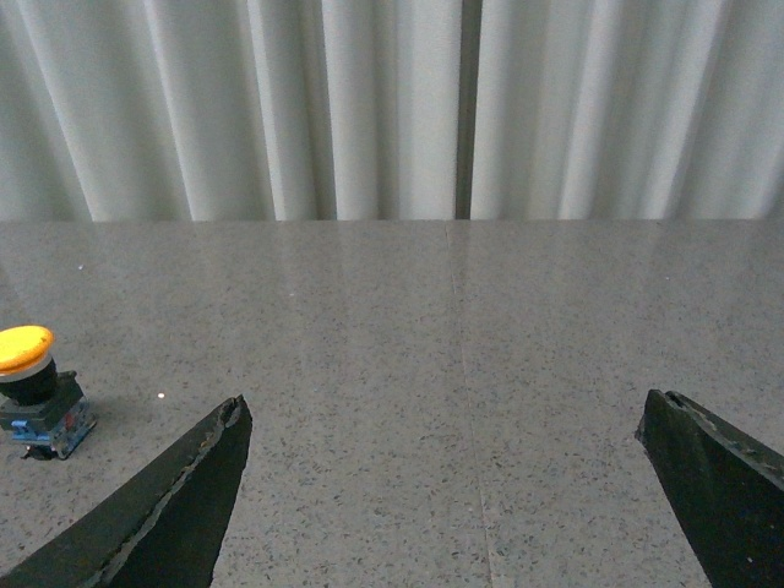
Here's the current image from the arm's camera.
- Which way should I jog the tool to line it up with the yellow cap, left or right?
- left
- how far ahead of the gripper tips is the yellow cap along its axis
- approximately 14.9 centimetres
